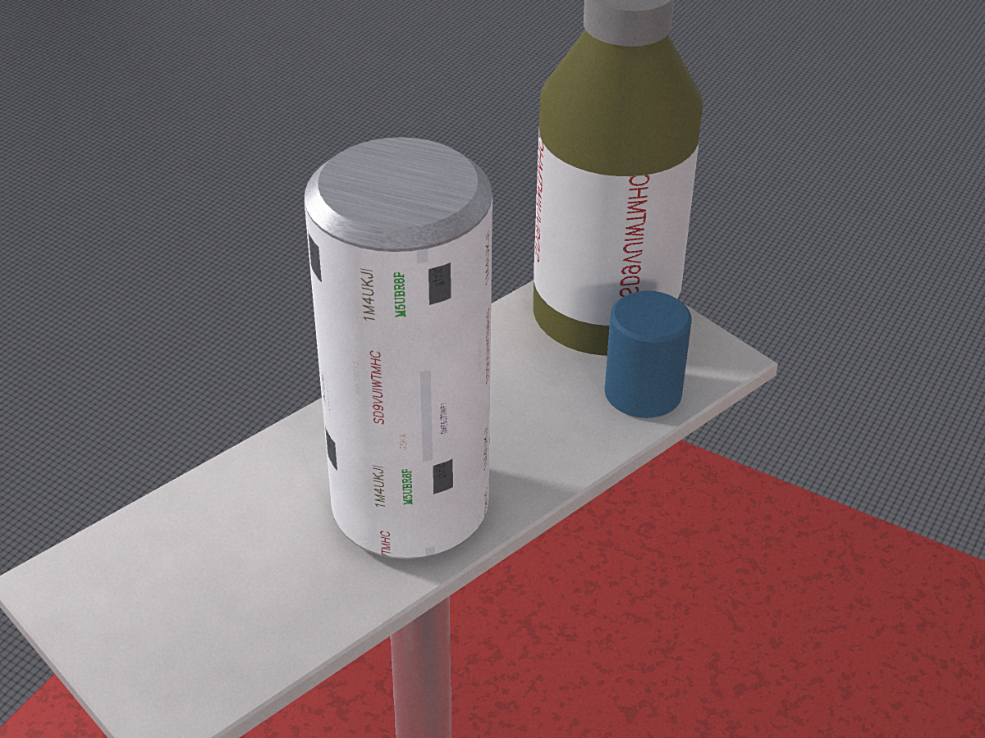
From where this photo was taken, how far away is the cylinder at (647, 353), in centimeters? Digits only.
52.0
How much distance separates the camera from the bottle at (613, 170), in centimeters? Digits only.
51.3
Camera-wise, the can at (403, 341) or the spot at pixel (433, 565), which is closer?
can at (403, 341)
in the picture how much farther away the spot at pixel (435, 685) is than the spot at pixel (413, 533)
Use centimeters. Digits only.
11.6
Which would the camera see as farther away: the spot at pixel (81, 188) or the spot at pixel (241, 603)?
spot at pixel (81, 188)
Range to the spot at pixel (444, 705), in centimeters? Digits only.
60.6
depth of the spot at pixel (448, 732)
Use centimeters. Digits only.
62.3
